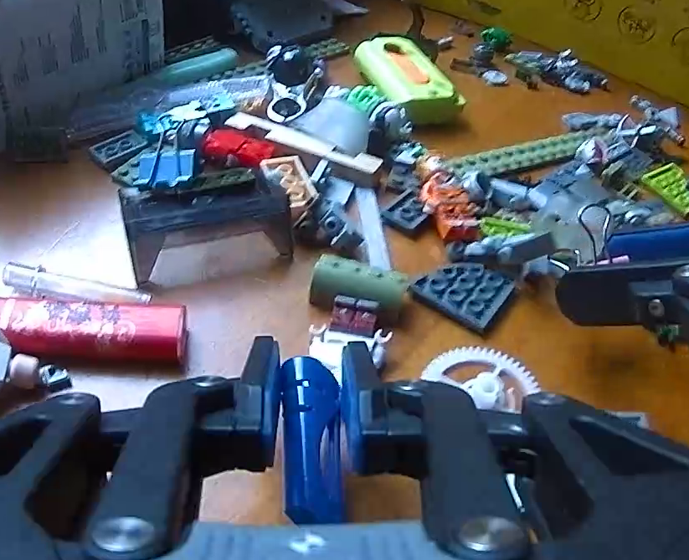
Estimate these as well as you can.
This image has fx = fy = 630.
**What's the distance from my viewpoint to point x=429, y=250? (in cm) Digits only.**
24.7

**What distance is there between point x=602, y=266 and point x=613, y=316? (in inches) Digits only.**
0.6

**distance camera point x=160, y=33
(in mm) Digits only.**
309

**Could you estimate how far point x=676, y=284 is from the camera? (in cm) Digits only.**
14.6

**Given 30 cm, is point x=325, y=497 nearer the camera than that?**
Yes.

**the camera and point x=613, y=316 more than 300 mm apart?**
No.

